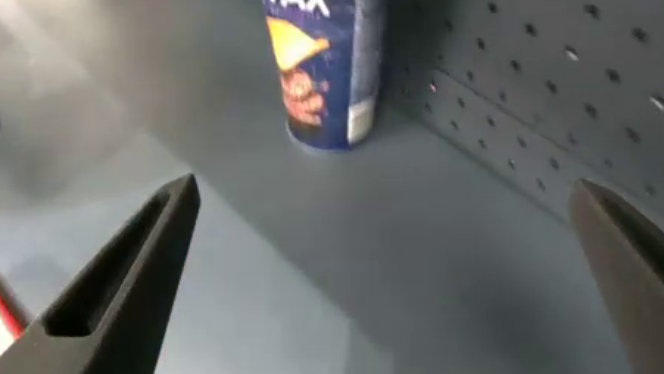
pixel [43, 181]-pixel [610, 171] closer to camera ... pixel [610, 171]
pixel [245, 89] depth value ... 42 cm
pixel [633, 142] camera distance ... 26 cm
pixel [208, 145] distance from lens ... 38 cm
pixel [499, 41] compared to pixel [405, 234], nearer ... pixel [499, 41]
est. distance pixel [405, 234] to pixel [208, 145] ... 17 cm
